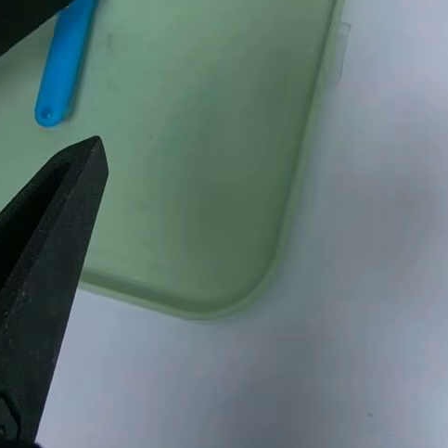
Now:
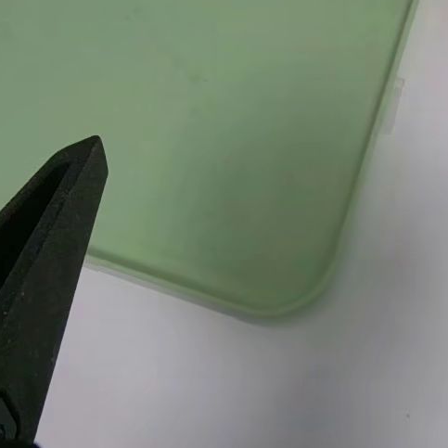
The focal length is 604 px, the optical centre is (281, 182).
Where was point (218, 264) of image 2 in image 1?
[151, 257]
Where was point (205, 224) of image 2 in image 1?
[133, 211]
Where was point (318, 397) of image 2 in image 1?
[272, 399]
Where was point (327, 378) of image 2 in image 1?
[281, 378]
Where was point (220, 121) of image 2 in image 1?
[141, 88]
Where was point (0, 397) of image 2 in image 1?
on the gripper
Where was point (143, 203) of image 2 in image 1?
hidden
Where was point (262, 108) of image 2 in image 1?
[189, 69]
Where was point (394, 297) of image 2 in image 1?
[350, 282]
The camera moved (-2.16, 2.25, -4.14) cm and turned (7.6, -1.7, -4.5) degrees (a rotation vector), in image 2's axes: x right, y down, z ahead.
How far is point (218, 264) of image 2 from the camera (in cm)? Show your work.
Same point in image 1: (151, 257)
Lens distortion: small
Corrected for the turn = (151, 257) rotated by (-7.6, 1.7, 4.5) degrees = (158, 329)
Parallax in y = 329 - 264 = 65 px
Pixels from centre = 329 - 182 = 147 px
Depth = (focal length * move down - pixels from centre * move ahead) / parallax = (604 * 2.25 - 147 * (-4.14)) / 65 = (1359 - (-608.58)) / 65 = 1967.58 / 65 = 30.3 cm
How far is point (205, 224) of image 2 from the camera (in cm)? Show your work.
Same point in image 1: (133, 211)
Lens distortion: small
Corrected for the turn = (133, 211) rotated by (-7.6, 1.7, 4.5) degrees = (145, 281)
Parallax in x = 145 - 205 = -60 px
Pixels from centre = 145 - 281 = -136 px
Depth = (focal length * move right - pixels from centre * move ahead) / parallax = (604 * (-2.16) - (-136) * (-4.14)) / (-60) = (-1304.64 - 563.04) / (-60) = -1867.68 / (-60) = 31.1 cm
